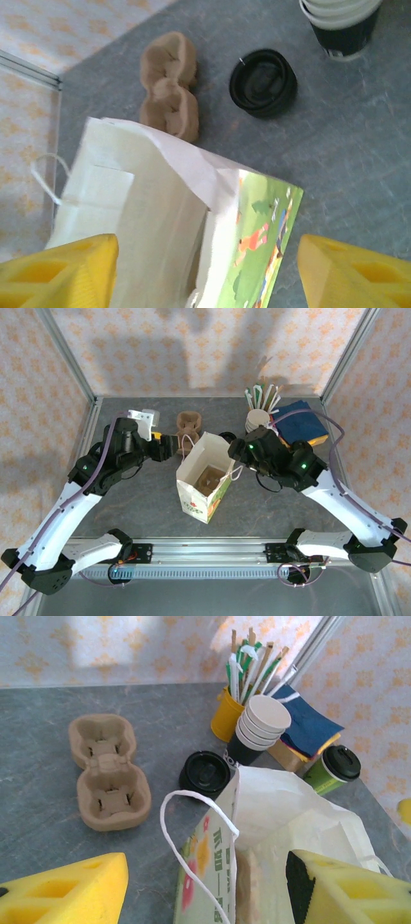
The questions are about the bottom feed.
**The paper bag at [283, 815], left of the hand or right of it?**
Right.

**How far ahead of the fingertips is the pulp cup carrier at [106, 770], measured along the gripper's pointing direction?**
Roughly 0.294 metres.

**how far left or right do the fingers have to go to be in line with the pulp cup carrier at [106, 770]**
Left by 0.161 metres.

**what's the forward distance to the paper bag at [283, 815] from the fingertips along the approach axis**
Roughly 0.188 metres.

